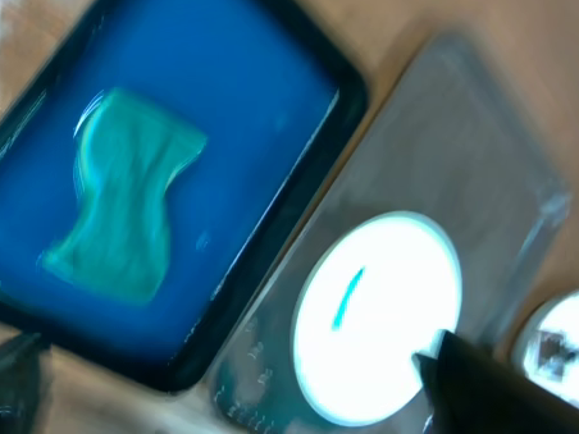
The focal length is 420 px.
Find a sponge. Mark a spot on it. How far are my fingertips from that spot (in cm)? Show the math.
Where the fingertips would meet: pixel (233, 351), depth ≈ 9.5 cm
Sponge: pixel (122, 192), depth ≈ 25.3 cm
Ahead = object depth − fingertip depth = 25.3 − 9.5 = 15.8 cm
Right of the fingertips ≈ -6.9 cm
Down from the fingertips ≈ -4.1 cm
Straight-line distance = √(ahead² + right² + down²) = √(15.8² + (-6.9)² + (-4.1)²) = 17.7 cm
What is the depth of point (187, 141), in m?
0.270
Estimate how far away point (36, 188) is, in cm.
25.2
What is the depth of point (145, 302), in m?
0.291
